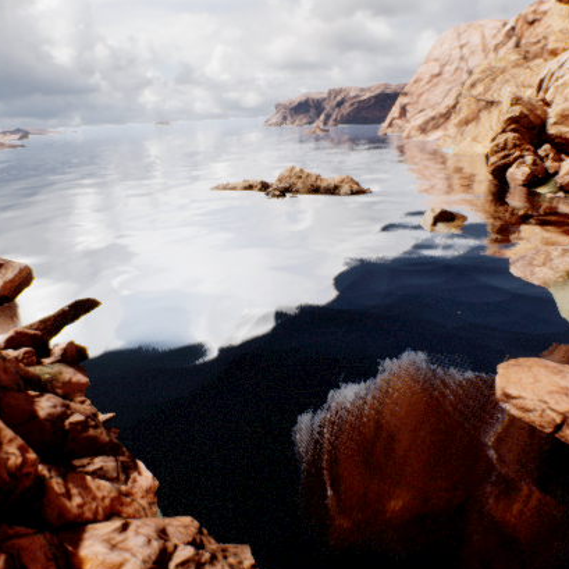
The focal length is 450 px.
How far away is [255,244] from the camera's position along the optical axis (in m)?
28.8

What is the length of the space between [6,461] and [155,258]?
20900mm

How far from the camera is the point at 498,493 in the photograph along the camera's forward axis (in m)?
10.6

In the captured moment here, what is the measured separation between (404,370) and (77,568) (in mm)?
10982

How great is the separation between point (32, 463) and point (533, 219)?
112 feet

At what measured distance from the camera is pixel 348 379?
48.1 feet

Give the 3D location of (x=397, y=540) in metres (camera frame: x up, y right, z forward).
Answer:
(-5.06, 2.20, 9.46)

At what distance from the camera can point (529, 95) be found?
6775cm

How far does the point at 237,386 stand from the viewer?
1438 cm

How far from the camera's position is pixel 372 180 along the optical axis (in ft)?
167

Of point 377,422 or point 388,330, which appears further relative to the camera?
point 388,330

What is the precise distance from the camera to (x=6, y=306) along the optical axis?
20.5m

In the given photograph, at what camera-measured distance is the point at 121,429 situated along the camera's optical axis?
41.1ft

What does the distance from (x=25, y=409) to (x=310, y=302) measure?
40.9 feet

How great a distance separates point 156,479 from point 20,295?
15.5m

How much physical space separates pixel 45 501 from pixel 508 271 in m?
22.0

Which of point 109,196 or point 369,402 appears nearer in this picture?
point 369,402

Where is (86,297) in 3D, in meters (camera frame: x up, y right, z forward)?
(-0.58, -9.77, 21.36)

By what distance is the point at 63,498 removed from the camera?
8.17 meters

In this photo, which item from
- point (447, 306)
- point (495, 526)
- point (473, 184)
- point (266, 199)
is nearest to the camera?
point (495, 526)

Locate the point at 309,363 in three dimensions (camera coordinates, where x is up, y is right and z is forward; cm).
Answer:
(-265, 80, 1552)

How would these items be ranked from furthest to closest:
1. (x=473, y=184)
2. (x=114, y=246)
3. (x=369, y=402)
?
(x=473, y=184) → (x=114, y=246) → (x=369, y=402)

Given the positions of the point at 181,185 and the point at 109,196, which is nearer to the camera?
the point at 109,196
